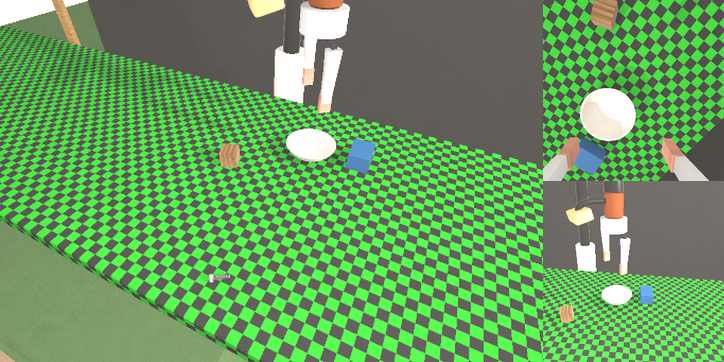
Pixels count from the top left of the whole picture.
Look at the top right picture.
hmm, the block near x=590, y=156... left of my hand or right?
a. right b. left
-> b.
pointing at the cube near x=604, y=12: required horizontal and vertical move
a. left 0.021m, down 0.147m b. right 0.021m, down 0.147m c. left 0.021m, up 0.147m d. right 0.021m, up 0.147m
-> c.
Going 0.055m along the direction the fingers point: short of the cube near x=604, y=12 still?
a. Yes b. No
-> a.
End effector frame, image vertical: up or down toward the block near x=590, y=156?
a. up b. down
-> b.
